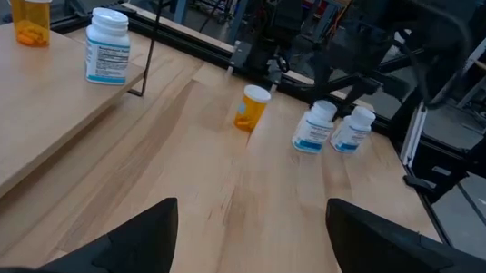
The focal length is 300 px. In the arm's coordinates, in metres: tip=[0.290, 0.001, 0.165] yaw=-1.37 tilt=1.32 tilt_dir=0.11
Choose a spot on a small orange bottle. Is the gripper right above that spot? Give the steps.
Small orange bottle: pixel (34, 14)
Going straight down, the gripper lands: below the picture
Error right in the picture ≈ -0.250 m
Error up in the picture ≈ 0.328 m
Picture right, in the arm's axes = (cos(yaw), sin(yaw)) = (cos(-1.37), sin(-1.37)) = (0.199, -0.980)
Picture up, in the arm's axes = (-sin(yaw), cos(yaw)) = (0.980, 0.199)
Move = error right × picture right + error up × picture up = -0.250 × (0.199, -0.980) + 0.328 × (0.980, 0.199) = (0.272, 0.310) m
Goal = tip + move = (0.290, 0.001) + (0.272, 0.310) = (0.562, 0.311) m
Length of the move = √(0.272² + 0.310²) = 0.412 m
Lined up (within 0.02 m)? 0.412 ≥ 0.02, so no
